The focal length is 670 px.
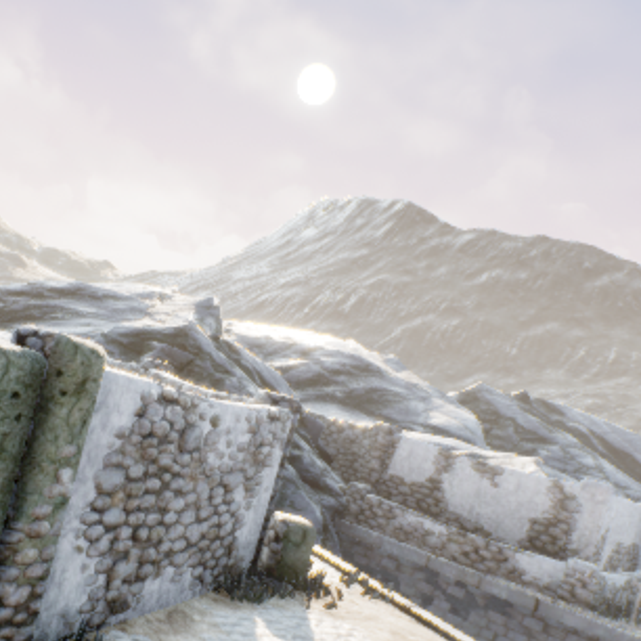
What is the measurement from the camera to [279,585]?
10.9 m

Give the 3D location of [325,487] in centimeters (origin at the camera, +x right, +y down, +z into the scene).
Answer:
(8, 534, 2107)

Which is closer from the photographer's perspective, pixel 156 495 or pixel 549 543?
pixel 156 495

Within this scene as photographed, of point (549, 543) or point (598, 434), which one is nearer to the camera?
point (549, 543)

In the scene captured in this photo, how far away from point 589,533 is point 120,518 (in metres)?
15.3

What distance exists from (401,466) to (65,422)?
55.6 feet

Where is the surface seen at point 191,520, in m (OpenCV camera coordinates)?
(-1.76, 2.77, 8.77)

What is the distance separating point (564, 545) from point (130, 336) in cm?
1428

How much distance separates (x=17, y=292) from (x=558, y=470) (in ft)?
94.3

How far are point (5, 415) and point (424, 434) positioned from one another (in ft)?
88.6

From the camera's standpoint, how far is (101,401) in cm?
646

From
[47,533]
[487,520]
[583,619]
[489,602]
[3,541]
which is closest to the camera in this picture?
[3,541]

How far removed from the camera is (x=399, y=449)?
21.8 meters

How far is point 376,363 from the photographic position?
36825mm

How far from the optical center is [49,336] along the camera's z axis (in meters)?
5.73

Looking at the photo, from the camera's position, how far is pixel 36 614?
585 centimetres

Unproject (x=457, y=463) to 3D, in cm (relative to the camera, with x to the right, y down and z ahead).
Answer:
(394, 444, 2090)

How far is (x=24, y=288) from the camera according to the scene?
27968 millimetres

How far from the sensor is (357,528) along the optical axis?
20370 millimetres

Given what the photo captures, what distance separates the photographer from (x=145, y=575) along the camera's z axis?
789 cm

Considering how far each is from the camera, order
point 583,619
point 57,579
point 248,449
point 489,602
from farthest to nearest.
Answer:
point 489,602 > point 583,619 > point 248,449 > point 57,579

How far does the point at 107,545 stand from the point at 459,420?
2961cm

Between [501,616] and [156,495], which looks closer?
[156,495]
